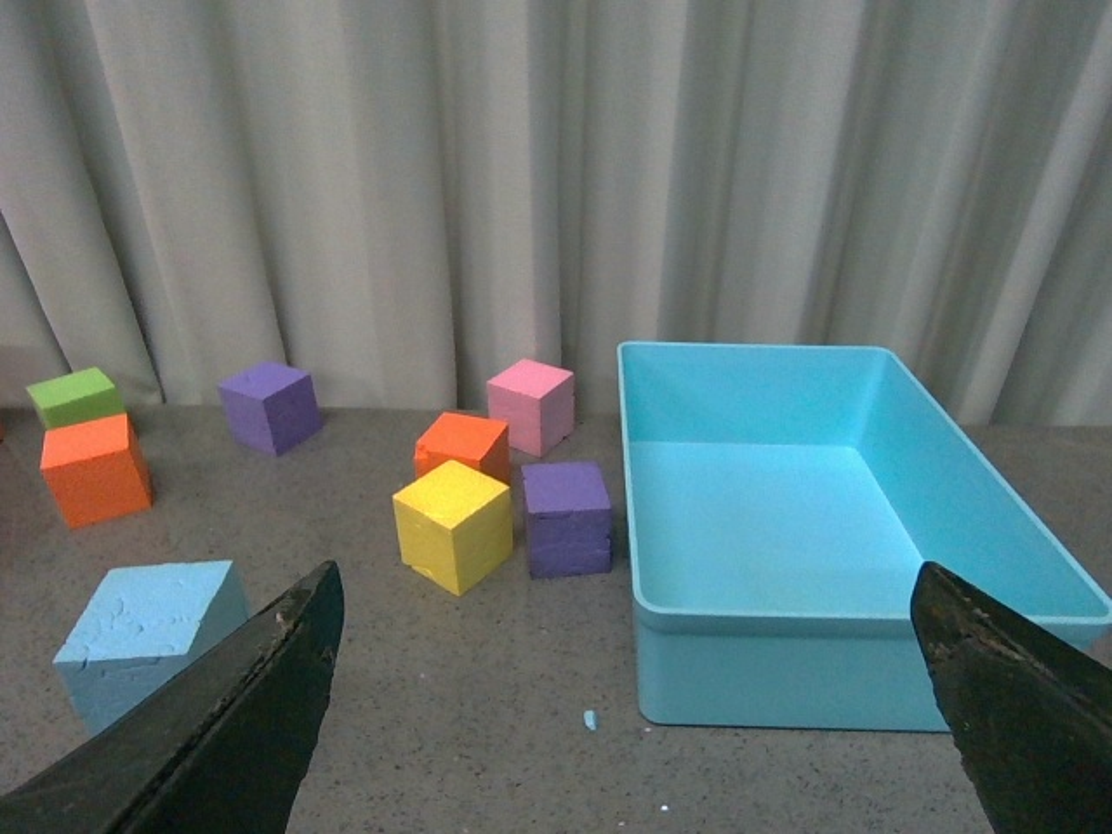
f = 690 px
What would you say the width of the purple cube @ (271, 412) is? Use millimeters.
It's about 84 mm across.
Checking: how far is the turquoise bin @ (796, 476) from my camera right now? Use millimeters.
About 611 mm from the camera.
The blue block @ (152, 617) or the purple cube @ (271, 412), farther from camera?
Looks like the purple cube.
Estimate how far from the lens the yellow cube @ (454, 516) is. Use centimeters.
Roughly 46.5 cm from the viewpoint.
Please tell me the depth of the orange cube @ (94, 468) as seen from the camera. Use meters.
I'd estimate 0.541 m.
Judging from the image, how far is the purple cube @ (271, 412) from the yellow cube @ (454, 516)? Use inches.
Straight line: 10.4 in.
